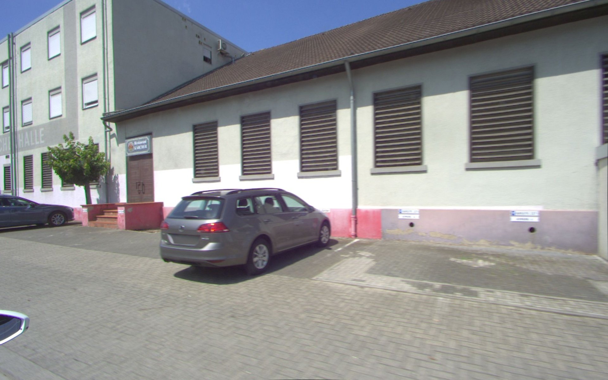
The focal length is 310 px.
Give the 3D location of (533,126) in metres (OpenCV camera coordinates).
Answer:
(5.18, -1.51, 7.02)

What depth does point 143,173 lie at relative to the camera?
1403cm

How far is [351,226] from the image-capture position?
358 inches

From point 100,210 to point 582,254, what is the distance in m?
16.4

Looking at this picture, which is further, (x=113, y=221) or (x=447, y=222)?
(x=113, y=221)

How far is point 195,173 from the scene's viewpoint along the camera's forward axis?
1236 centimetres

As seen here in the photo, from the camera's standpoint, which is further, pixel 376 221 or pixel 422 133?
pixel 376 221

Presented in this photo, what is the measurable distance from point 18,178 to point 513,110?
88.1 ft

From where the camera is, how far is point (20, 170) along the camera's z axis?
2021 cm

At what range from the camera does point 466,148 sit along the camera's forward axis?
769 centimetres

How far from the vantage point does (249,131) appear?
436 inches

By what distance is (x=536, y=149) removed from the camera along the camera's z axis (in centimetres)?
701

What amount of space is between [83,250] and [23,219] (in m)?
7.50

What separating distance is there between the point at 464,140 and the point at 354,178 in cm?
289

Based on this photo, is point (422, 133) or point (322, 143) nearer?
point (422, 133)

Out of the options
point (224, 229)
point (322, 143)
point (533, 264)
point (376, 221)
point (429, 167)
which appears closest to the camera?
point (224, 229)

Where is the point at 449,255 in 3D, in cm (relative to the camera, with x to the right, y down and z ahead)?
(314, 124, 674)

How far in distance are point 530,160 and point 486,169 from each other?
2.99 feet

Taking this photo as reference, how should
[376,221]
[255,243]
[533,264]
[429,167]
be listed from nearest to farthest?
[255,243] < [533,264] < [429,167] < [376,221]

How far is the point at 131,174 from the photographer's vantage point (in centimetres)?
1453

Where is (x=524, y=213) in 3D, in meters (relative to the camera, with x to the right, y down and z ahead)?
(5.02, 0.39, 7.08)

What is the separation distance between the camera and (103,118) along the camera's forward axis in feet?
50.8

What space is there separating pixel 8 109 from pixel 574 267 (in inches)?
1198
